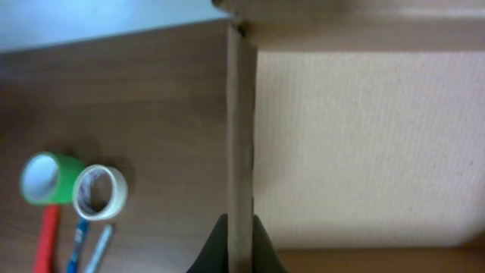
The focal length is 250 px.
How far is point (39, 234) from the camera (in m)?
0.46
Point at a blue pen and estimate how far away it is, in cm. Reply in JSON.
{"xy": [83, 226], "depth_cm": 43.3}
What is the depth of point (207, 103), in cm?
42.4
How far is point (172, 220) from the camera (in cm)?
39.3
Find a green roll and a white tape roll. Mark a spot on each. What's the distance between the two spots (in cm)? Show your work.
Green roll: pixel (51, 171), depth ≈ 47.8 cm
White tape roll: pixel (96, 171), depth ≈ 43.9 cm
Offset across the image ≈ 11.4 cm
Depth offset = 47.8 − 43.9 = 3.9 cm
Distance = √(offset across the image² + depth offset²) = √(11.4² + 3.9²) = 12.0 cm
